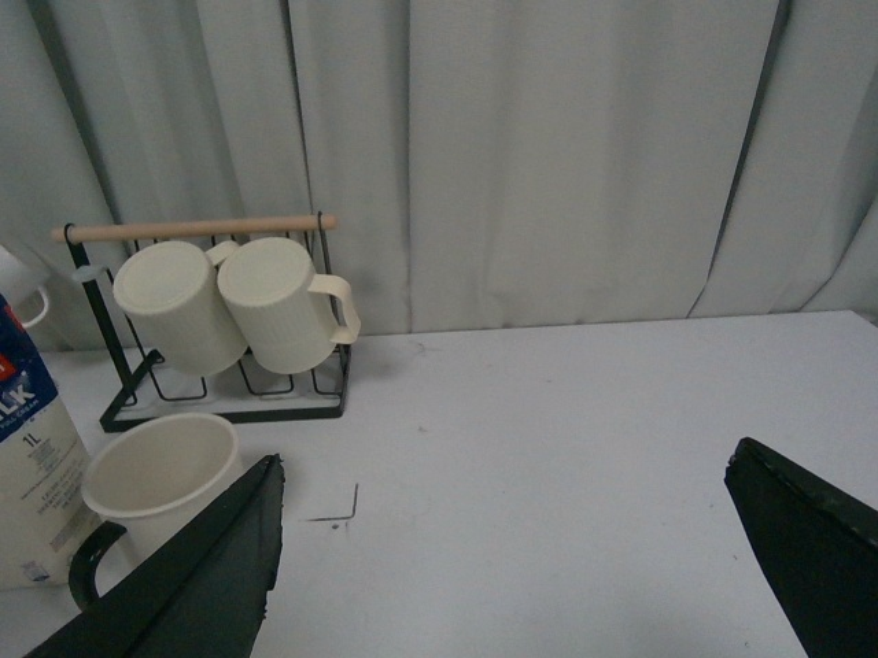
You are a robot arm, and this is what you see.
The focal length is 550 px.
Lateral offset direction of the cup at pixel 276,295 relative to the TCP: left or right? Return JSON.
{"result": "left"}
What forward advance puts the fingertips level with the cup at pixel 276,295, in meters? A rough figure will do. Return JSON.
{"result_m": 0.30}
